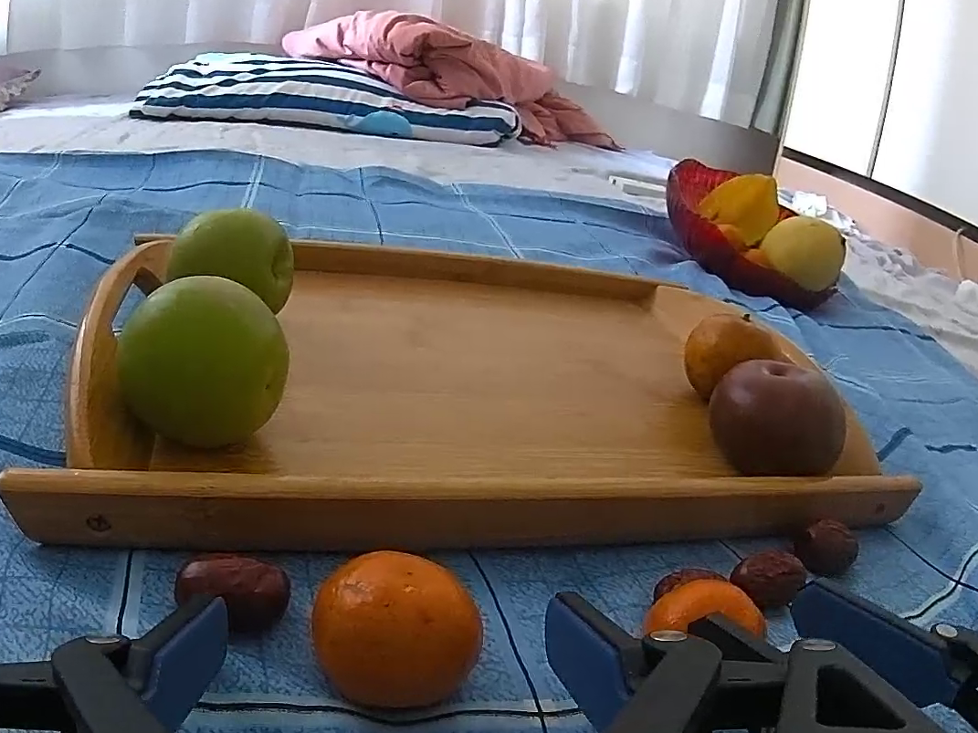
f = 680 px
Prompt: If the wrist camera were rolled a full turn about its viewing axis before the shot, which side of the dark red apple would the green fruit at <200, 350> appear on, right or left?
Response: Left.

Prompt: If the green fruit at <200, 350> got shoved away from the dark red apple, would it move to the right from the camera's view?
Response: No.

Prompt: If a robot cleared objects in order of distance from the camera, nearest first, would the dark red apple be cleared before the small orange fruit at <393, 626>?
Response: No.

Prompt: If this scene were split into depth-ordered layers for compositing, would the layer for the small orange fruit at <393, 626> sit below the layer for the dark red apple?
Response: No.

